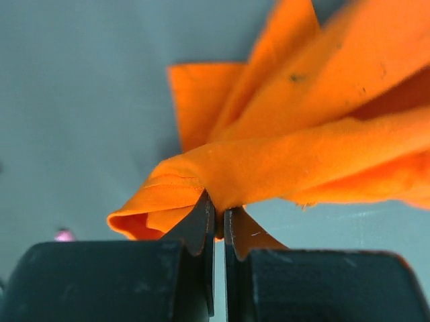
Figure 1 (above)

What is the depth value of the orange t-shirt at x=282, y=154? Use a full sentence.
The camera sees the orange t-shirt at x=282, y=154 at a depth of 0.134 metres.
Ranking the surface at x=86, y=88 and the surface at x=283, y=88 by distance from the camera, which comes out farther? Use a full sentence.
Looking at the surface at x=86, y=88 and the surface at x=283, y=88, the one further back is the surface at x=86, y=88.
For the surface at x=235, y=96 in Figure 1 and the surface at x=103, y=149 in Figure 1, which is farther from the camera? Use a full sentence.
Of the surface at x=235, y=96 in Figure 1 and the surface at x=103, y=149 in Figure 1, the more distant from the viewpoint is the surface at x=103, y=149 in Figure 1.
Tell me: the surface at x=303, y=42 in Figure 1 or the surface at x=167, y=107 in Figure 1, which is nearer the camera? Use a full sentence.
Of the surface at x=167, y=107 in Figure 1 and the surface at x=303, y=42 in Figure 1, the one nearer the lens is the surface at x=303, y=42 in Figure 1.
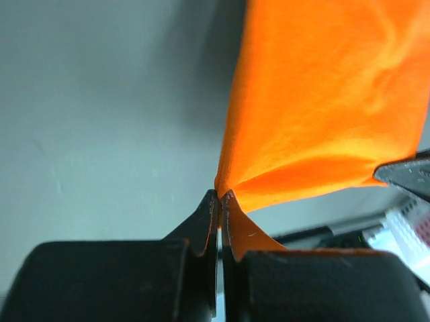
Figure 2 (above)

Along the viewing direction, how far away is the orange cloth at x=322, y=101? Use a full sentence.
The estimated depth of the orange cloth at x=322, y=101 from the camera is 0.183 metres.
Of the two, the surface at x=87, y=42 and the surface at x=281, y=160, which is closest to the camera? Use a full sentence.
Comparing the surface at x=87, y=42 with the surface at x=281, y=160, the nearer to the camera is the surface at x=87, y=42.
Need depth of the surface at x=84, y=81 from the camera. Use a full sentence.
The camera's distance to the surface at x=84, y=81 comes out to 0.138 metres.
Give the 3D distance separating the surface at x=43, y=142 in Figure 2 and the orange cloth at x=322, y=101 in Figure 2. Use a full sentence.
The actual distance between the surface at x=43, y=142 in Figure 2 and the orange cloth at x=322, y=101 in Figure 2 is close to 0.180 metres.
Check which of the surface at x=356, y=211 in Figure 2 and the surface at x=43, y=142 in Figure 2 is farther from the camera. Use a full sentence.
Of the surface at x=356, y=211 in Figure 2 and the surface at x=43, y=142 in Figure 2, the more distant from the viewpoint is the surface at x=356, y=211 in Figure 2.
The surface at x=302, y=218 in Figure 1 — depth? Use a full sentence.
The surface at x=302, y=218 in Figure 1 lies at roughly 0.259 metres from the camera.
